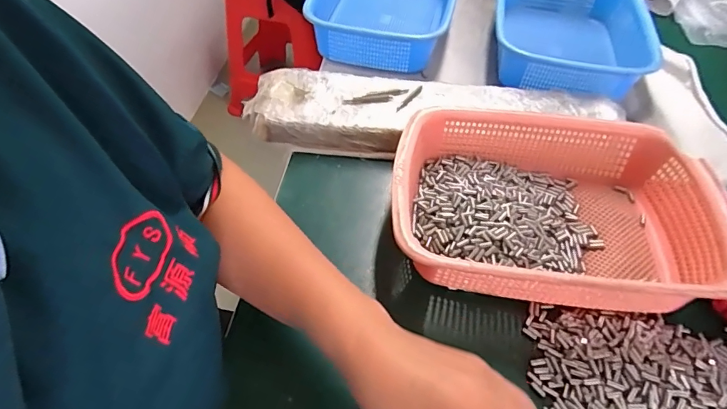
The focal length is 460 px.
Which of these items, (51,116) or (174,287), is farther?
(174,287)

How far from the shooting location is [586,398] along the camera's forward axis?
1.246 feet

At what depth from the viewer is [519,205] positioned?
1.579 ft

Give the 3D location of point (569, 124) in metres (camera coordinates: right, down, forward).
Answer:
(0.223, -0.087, 0.510)

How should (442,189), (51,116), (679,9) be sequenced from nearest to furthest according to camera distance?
1. (51,116)
2. (442,189)
3. (679,9)

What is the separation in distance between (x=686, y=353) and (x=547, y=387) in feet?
0.403

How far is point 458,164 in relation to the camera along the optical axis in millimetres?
530

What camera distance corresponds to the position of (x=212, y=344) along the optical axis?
0.928 ft

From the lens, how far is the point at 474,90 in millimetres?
592

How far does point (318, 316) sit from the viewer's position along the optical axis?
315mm

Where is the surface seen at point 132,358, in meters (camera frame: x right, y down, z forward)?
(-0.110, 0.073, 0.210)

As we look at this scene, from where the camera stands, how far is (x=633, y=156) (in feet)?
1.689

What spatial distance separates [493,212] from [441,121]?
0.122 meters

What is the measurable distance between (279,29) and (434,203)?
4.680ft

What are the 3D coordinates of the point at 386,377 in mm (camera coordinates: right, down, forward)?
(13, 107, 284)

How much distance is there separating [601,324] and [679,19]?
64.4 centimetres

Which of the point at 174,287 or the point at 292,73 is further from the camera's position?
the point at 292,73

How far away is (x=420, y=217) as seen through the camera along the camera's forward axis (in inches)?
18.61

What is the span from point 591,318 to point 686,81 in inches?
17.61

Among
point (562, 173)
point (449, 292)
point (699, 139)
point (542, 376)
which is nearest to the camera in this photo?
point (542, 376)

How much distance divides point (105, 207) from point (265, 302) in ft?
0.511

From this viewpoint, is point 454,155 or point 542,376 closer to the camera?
point 542,376

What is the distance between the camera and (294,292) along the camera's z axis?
0.326 metres
